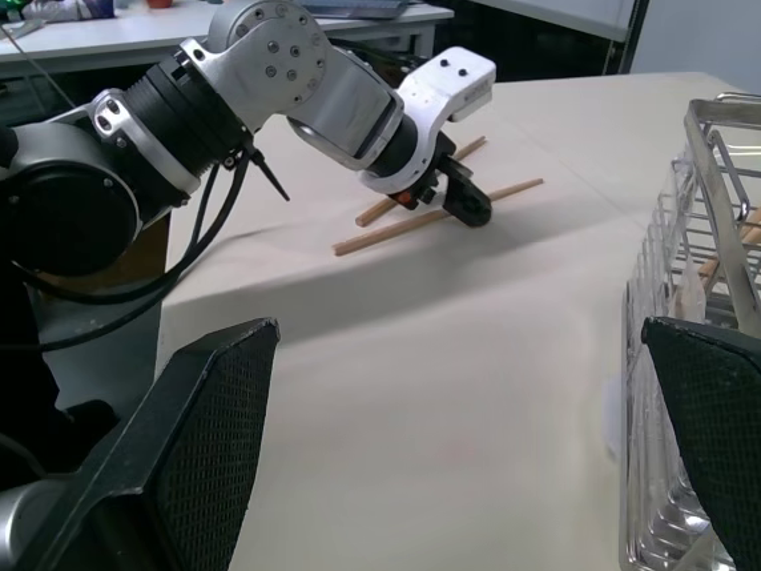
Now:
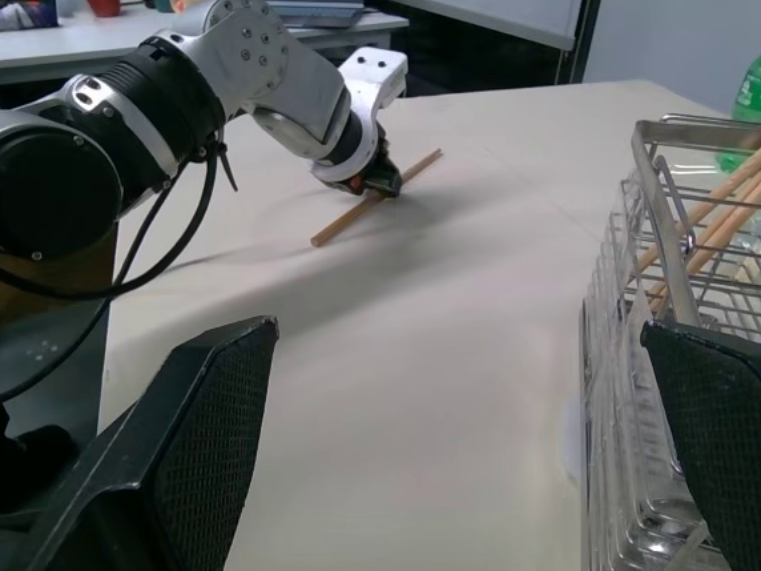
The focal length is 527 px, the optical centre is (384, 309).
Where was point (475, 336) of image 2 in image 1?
[517, 315]
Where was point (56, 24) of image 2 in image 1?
[113, 15]
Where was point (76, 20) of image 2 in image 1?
[131, 11]
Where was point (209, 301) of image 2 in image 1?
[259, 274]
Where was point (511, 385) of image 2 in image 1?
[552, 363]
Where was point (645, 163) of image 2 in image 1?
[699, 139]
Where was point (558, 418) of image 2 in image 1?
[599, 396]
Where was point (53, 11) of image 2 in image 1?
[110, 3]
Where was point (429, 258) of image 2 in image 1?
[472, 241]
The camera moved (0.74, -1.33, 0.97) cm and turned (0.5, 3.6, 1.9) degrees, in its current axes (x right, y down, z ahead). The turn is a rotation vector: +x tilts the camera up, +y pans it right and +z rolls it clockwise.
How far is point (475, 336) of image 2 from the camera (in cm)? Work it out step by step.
Same point in image 1: (517, 315)
Lens distortion: small
Without the rotation = (517, 315) rotated by (-0.5, -3.6, -1.9) degrees = (482, 316)
Shift in y = 316 - 336 = -20 px
Pixels from centre = 316 - 309 = 7 px
Depth = (focal length * move down - pixels from centre * move ahead) / shift = (527 * (-1.33) - 7 * 0.97) / (-20) = (-700.91 - 6.79) / (-20) = -707.7 / (-20) = 35.4 cm
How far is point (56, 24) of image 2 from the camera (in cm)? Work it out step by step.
Same point in image 1: (113, 15)
Lens distortion: small
Without the rotation = (113, 15) rotated by (-0.5, -3.6, -1.9) degrees = (61, 21)
Shift in x = 61 - 56 = 5 px, too small to triangulate
Estimated depth ≈ 111.7 cm
